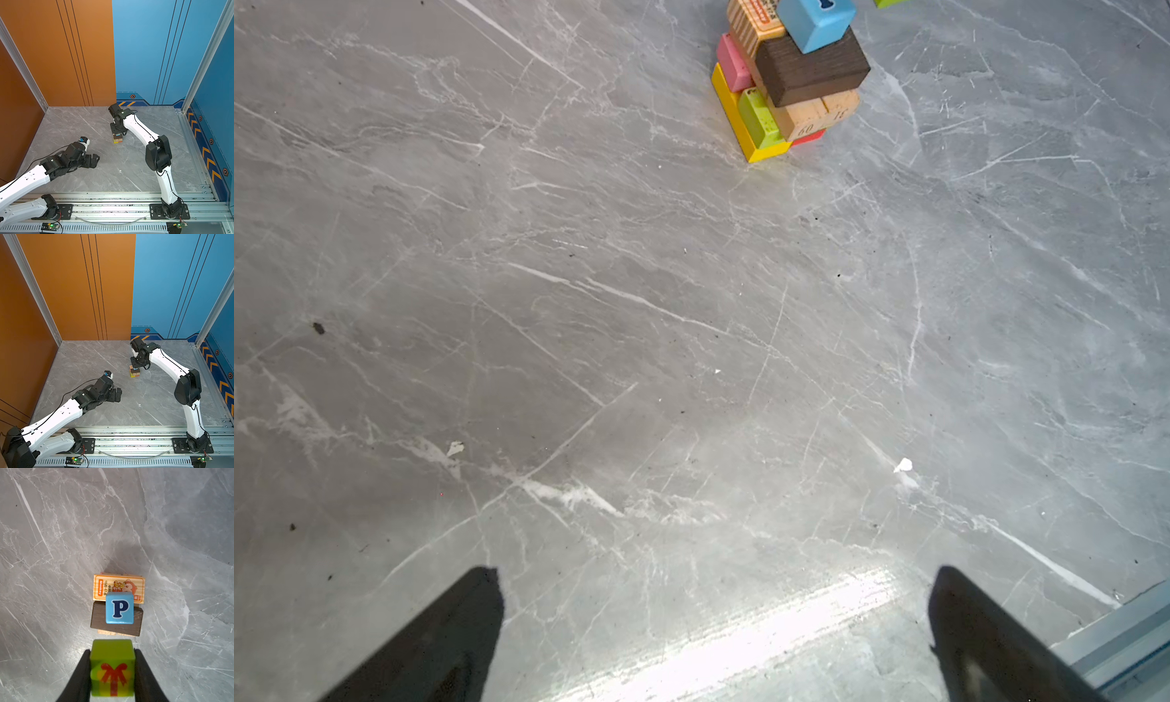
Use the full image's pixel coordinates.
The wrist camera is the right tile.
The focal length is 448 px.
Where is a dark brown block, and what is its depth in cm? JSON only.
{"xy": [809, 66], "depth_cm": 24.5}
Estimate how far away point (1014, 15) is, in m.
0.40
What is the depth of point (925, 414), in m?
0.28
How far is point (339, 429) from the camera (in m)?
0.21
